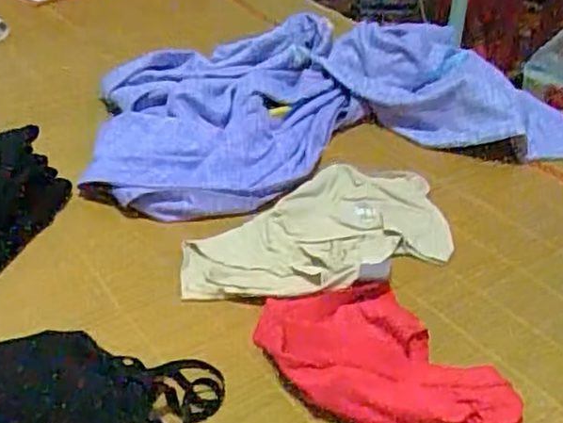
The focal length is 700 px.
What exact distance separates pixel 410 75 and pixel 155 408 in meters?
0.64

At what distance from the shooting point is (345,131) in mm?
998

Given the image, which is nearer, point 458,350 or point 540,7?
point 458,350

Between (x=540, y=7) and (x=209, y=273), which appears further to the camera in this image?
(x=540, y=7)

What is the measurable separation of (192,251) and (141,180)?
146 millimetres

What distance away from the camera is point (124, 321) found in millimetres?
691

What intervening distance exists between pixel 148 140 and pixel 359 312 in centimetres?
40.3

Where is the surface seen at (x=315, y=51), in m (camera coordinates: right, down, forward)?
(0.056, -0.261, 1.133)

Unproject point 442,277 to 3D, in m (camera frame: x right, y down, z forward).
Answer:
(0.170, 0.070, 0.732)

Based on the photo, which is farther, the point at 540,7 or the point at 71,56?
the point at 540,7

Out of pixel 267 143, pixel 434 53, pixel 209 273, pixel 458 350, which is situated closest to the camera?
pixel 458 350

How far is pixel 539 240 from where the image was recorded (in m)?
0.80

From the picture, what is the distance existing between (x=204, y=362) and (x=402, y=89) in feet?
1.84

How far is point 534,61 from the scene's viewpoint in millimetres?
1696

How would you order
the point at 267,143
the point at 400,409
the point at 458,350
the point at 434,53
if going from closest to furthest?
the point at 400,409
the point at 458,350
the point at 267,143
the point at 434,53

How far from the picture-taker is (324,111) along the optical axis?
39.52 inches

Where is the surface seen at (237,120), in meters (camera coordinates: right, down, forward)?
(-0.058, -0.121, 0.928)

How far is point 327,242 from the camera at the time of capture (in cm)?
76.1

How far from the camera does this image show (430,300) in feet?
2.26

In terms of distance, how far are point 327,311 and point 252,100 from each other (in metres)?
0.41

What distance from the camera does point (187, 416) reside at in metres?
0.57

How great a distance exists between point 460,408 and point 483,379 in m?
0.04

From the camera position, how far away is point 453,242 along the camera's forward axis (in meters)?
0.79
